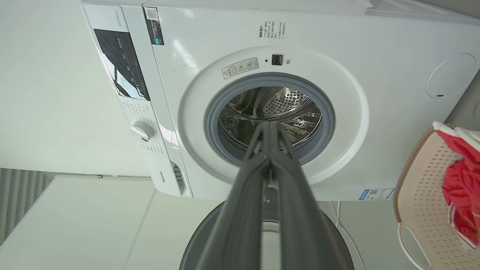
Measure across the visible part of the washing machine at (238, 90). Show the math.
Actual size ≈ 81.8 cm
Edges: (112, 87), (460, 97)
Apparent size = sqrt((460 - 112)^2 + (97 - 87)^2) = 348 px
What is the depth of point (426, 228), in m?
0.50
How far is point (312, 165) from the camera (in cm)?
64.5
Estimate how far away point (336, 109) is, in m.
0.52
